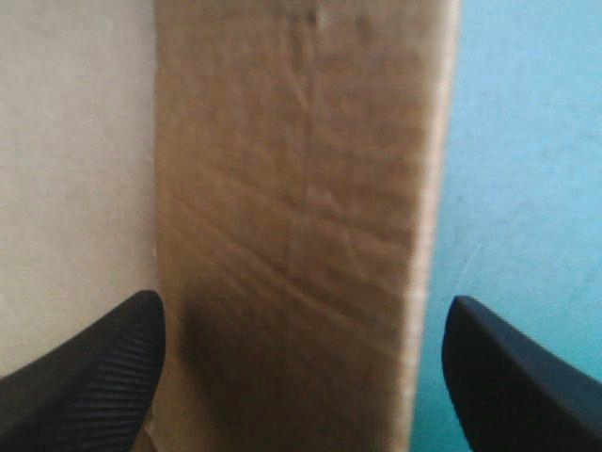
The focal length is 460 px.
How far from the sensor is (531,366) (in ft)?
0.28

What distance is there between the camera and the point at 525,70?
6.00 inches

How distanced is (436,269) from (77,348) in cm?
12.0

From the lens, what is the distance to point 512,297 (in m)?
0.17

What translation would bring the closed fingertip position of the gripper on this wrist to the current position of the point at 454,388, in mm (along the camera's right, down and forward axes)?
(37, 13, -8)

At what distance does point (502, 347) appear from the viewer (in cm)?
9.3

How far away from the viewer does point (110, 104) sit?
0.15 metres

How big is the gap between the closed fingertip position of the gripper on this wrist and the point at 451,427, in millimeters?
99

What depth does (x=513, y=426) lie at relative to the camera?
0.09 m

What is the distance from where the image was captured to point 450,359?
0.12 metres

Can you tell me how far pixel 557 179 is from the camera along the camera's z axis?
0.16 meters

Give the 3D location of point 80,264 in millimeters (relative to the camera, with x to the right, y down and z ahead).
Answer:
(-77, 21, 163)

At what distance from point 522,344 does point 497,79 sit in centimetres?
9.3

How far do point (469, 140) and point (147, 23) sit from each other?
11.1 cm

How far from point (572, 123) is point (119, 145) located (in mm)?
151

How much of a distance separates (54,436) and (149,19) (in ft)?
0.40

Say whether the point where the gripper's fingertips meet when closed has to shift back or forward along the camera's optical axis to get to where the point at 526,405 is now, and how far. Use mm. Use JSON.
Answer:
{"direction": "back", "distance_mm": 40}

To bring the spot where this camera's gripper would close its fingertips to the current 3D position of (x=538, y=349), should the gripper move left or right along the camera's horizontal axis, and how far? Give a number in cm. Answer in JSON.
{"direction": "right", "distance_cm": 4.6}

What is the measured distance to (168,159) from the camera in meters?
0.14

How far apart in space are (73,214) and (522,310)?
0.16 metres

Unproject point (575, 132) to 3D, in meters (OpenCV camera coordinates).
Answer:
(0.092, -0.024, 0.157)

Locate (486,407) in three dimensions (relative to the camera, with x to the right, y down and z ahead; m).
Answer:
(0.039, 0.043, 0.098)
